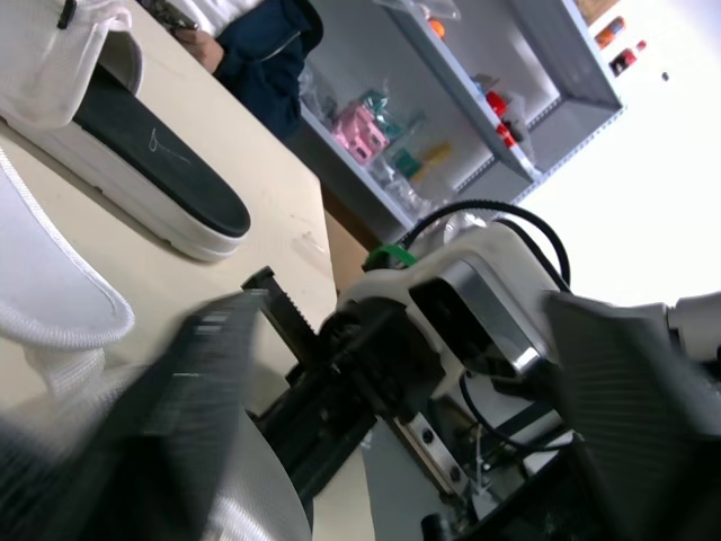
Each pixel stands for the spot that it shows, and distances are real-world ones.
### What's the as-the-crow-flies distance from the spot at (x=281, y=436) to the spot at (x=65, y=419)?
approx. 6.7 cm

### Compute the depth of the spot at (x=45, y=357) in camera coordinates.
approx. 13.3 cm

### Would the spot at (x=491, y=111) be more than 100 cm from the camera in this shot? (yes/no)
yes

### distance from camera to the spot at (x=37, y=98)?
approx. 21.1 cm

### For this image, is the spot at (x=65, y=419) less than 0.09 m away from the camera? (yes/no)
no

